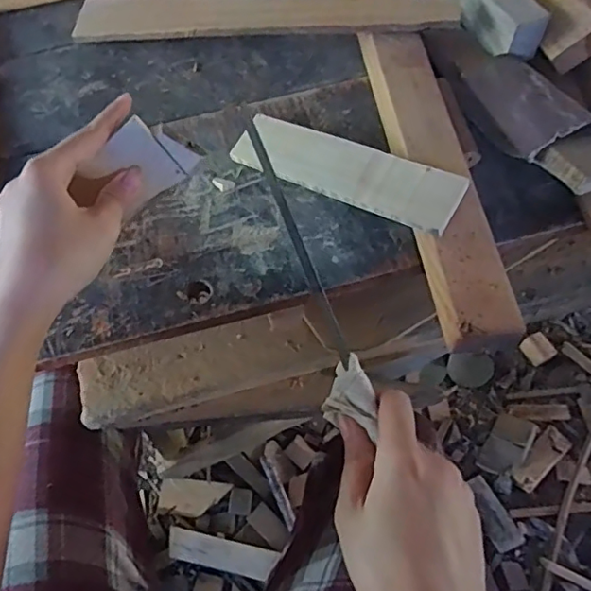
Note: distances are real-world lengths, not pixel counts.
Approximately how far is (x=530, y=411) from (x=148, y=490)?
29.89 inches

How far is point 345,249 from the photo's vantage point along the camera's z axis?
1.489ft

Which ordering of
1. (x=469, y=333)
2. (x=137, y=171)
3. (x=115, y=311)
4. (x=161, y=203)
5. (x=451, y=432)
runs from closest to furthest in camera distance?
1. (x=137, y=171)
2. (x=469, y=333)
3. (x=115, y=311)
4. (x=161, y=203)
5. (x=451, y=432)

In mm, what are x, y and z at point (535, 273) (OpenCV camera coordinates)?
(230, -22, 556)

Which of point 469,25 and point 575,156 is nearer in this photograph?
point 575,156

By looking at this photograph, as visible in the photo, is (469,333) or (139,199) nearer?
(139,199)

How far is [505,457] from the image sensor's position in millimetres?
1074

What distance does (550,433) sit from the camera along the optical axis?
110.3cm

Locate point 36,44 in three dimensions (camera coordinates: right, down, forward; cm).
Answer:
(-26.7, -25.8, 54.1)

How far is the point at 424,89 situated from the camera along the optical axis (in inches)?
18.79

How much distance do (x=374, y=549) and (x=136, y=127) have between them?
274mm

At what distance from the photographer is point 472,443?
3.597 feet

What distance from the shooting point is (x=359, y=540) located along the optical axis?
0.289m

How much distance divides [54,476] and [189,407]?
134 mm

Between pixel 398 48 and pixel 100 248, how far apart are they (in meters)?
0.334

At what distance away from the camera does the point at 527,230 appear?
46.4cm

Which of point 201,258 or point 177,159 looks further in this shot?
point 201,258

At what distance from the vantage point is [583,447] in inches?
42.80

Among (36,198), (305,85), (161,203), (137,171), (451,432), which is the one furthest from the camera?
(451,432)

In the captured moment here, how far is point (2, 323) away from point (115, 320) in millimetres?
147

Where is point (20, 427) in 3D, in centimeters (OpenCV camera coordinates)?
(-15.4, 7.4, 30.1)

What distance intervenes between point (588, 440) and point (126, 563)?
92.5cm

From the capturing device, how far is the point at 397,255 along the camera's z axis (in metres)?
0.451
